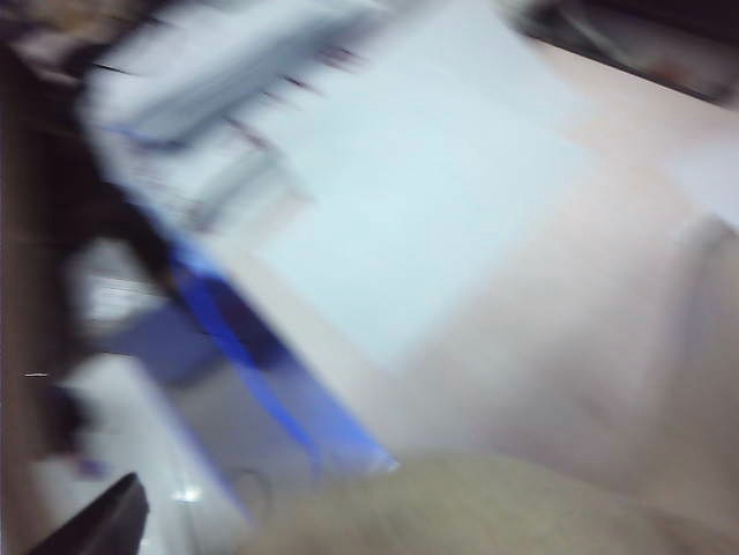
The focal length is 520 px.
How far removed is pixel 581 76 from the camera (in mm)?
563

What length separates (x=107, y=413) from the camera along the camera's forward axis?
0.536 m

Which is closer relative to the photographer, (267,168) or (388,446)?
(388,446)

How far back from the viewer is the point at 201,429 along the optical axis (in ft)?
4.505

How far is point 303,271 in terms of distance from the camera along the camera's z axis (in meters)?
0.536

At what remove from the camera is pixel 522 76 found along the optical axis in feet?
1.910

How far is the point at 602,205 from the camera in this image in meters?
0.473

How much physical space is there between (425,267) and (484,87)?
23.7 cm

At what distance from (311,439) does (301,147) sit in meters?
0.863

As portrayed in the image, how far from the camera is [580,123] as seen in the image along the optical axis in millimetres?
530

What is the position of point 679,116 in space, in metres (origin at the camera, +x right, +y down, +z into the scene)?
(0.288, -0.151, 0.501)

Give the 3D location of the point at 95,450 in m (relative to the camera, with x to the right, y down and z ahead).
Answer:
(-0.275, 0.171, 0.516)

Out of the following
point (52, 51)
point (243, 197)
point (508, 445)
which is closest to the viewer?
point (508, 445)

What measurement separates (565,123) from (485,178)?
10.0 cm

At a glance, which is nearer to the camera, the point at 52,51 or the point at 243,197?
the point at 243,197

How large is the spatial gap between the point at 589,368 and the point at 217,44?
0.575 metres

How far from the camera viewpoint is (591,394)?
39.2 cm

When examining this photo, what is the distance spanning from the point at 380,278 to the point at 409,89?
0.247 metres

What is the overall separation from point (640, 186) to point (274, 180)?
1.247 feet

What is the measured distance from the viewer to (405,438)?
0.416m

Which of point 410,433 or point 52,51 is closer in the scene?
point 410,433

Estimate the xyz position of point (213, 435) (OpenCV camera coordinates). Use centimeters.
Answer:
(-41.9, 40.9, 135.4)

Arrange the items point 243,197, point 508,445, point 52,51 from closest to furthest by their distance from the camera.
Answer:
point 508,445
point 243,197
point 52,51
